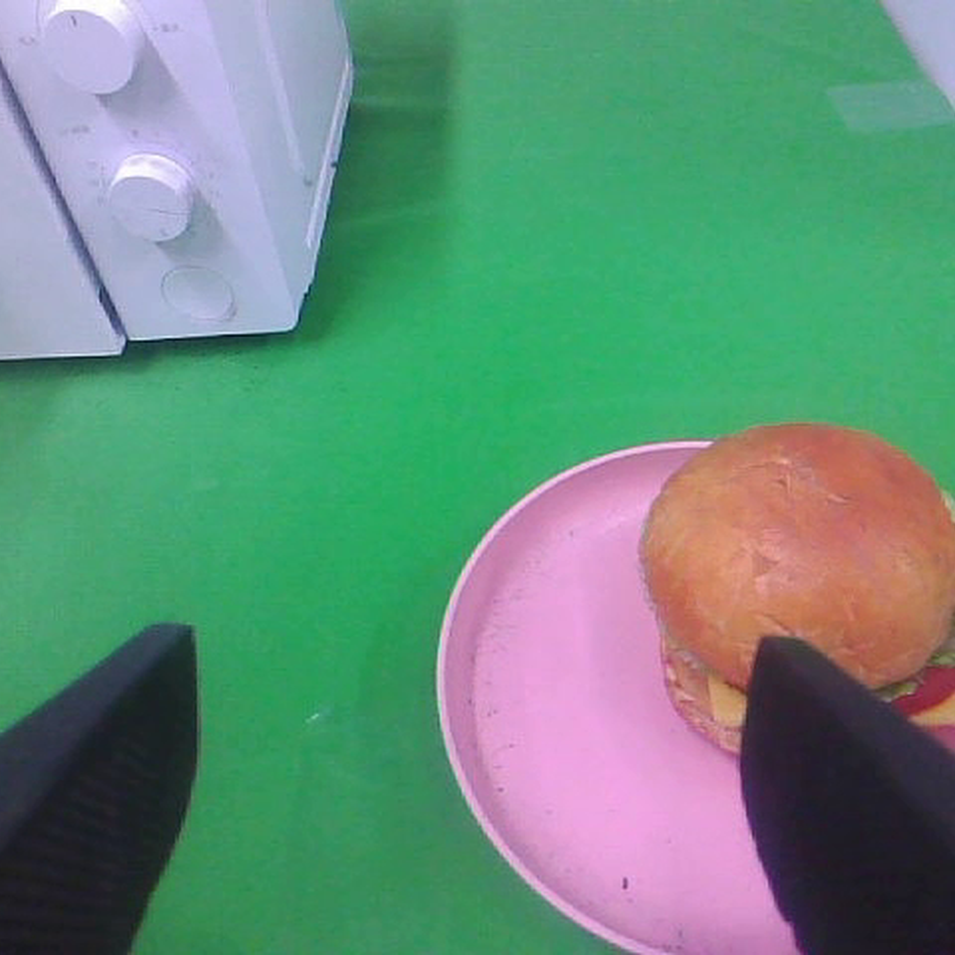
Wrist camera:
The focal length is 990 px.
Query: Is the burger at (806, 556) positioned to the left or right of the gripper in this frame?
1: right 2: left
Result: 1
Query: What direction, left or right, puts the gripper in line with the pink plate at (566, 759)?
1: right 2: left
Result: 1
Query: Would moving the gripper 10cm in its pointing direction leave it still before the pink plate at (566, 759)?
1: Yes 2: No
Result: 1
